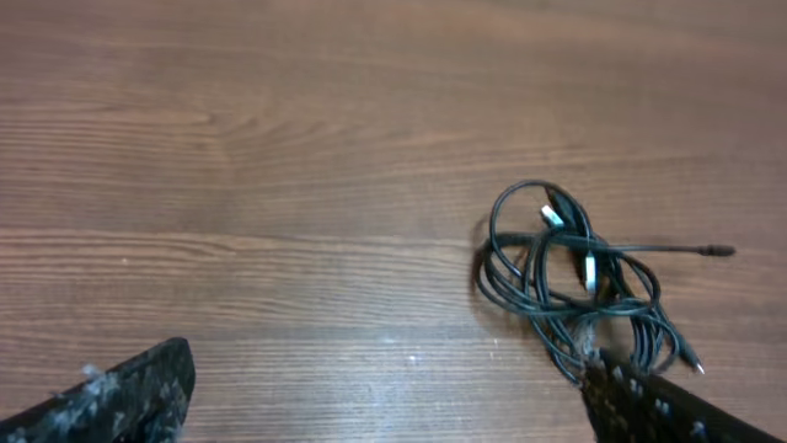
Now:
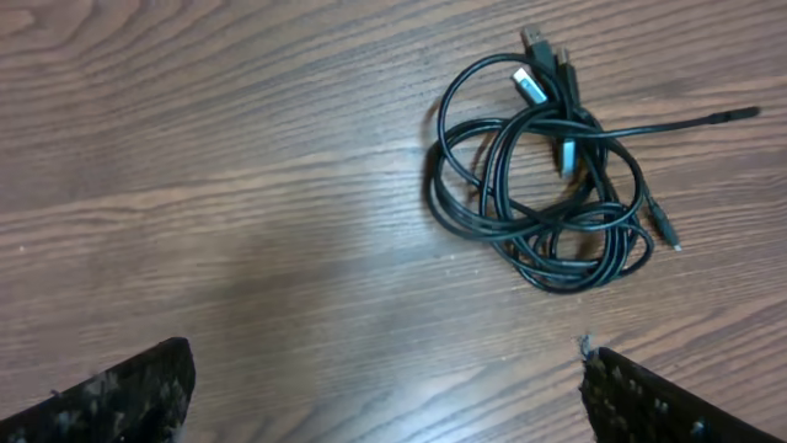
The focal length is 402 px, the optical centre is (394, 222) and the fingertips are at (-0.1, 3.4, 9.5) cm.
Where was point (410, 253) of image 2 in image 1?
[458, 331]
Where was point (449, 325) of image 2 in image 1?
[493, 407]
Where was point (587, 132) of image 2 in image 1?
[603, 245]
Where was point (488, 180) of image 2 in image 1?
[529, 272]
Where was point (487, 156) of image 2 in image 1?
[525, 260]
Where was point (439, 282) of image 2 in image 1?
[483, 362]
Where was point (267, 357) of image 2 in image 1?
[310, 407]
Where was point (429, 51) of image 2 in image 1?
[478, 185]
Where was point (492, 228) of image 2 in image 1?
[533, 305]
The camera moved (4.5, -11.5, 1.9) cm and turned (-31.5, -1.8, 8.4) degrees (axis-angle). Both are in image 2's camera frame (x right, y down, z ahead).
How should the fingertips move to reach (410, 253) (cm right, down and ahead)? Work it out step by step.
Same point in image 1: (458, 331)
Lens distortion: small
With the camera's turn undone = (458, 331) rotated by (31.5, 1.8, -8.4) degrees = (471, 93)
Shift in y = 93 - 253 = -160 px
Pixels from centre = 93 - 222 = -129 px
Depth = (focal length * move down - pixels from centre * move ahead) / shift = (402 * (-11.5) - (-129) * 1.9) / (-160) = (-4623 - (-245.1)) / (-160) = -4377.9 / (-160) = 27.4 cm
Right of the camera = (x - centre x) * depth / focal length = (410 - 394) * 27.4 / 402 = 1.1 cm
Down from the camera = (y - centre y) * depth / focal length = (253 - 222) * 27.4 / 402 = 2.1 cm
Offset = (right, down, depth) - fingertips = (1.1, 2.1, 27.4) - (-0.1, 3.4, 9.5) = (1.2, -1.3, 17.9) cm
Between the fingers? no
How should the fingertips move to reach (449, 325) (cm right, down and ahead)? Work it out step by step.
Same point in image 1: (493, 407)
Lens distortion: small
With the camera's turn undone = (493, 407) rotated by (31.5, 1.8, -8.4) degrees = (507, 159)
Shift in y = 159 - 325 = -166 px
Pixels from centre = 159 - 222 = -63 px
Depth = (focal length * move down - pixels from centre * move ahead) / shift = (402 * (-11.5) - (-63) * 1.9) / (-166) = (-4623 - (-119.7)) / (-166) = -4503.3 / (-166) = 27.1 cm
Right of the camera = (x - centre x) * depth / focal length = (449 - 394) * 27.1 / 402 = 3.7 cm
Down from the camera = (y - centre y) * depth / focal length = (325 - 222) * 27.1 / 402 = 6.9 cm
Offset = (right, down, depth) - fingertips = (3.7, 6.9, 27.1) - (-0.1, 3.4, 9.5) = (3.8, 3.5, 17.6) cm
Between the fingers? no
